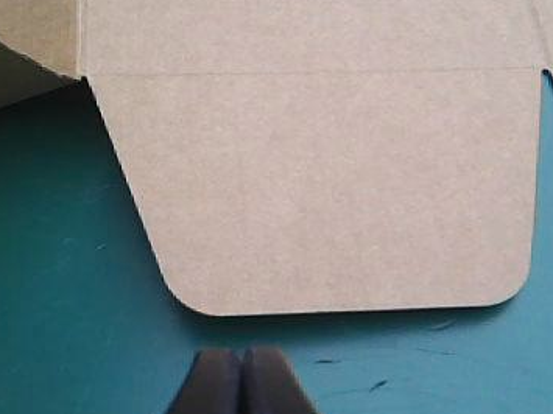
Relative to the camera, pixel (264, 58) sits at a depth of 31.7 cm.
From where the picture was taken, pixel (510, 312) is about 26.7 cm away.
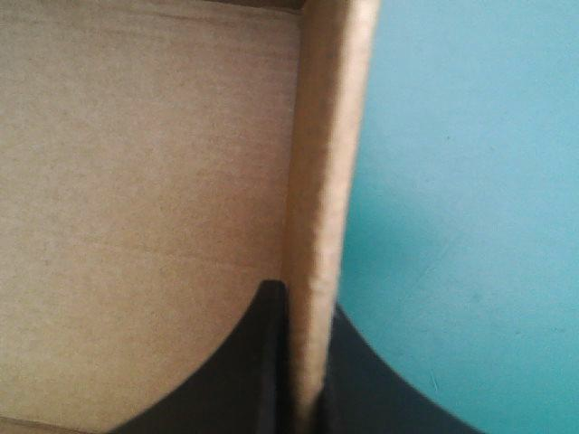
Relative to the camera, pixel (83, 202) sits at a depth of 16.8 cm.
From where the picture was taken, pixel (379, 410) is about 6.5 cm away.
